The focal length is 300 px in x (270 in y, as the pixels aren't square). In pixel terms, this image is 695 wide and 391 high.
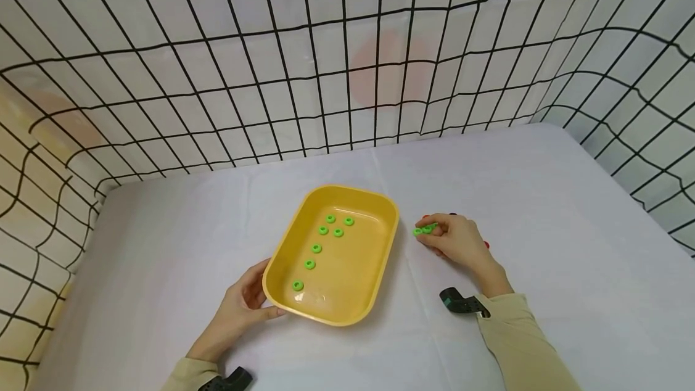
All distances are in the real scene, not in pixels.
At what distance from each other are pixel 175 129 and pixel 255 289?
0.360 meters

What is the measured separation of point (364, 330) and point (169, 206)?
461mm

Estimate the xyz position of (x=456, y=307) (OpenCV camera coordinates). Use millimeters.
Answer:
(154, 177, 427)

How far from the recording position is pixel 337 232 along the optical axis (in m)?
0.523

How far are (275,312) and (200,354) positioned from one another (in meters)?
0.107

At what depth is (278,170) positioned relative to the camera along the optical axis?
635 millimetres

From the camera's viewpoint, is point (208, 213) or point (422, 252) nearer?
point (422, 252)

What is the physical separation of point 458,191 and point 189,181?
0.550m

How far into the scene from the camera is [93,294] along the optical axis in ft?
1.576

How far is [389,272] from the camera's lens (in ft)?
1.594

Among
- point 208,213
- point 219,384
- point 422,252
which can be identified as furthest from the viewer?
point 208,213

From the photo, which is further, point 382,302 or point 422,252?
point 422,252

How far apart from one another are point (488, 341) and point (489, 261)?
11.5 centimetres

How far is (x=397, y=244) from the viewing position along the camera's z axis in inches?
20.32

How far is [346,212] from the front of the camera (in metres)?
0.550

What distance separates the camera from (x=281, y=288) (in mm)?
456

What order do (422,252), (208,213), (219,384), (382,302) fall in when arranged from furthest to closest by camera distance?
(208,213), (422,252), (382,302), (219,384)

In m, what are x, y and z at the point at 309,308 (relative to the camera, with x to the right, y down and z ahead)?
(-0.058, 0.191, 0.443)

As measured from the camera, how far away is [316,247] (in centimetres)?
50.5

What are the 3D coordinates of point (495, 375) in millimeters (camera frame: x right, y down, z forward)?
(189, 258, 387)

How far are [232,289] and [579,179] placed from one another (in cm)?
65.7

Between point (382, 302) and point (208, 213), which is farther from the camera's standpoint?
point (208, 213)

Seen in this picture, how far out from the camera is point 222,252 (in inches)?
20.95
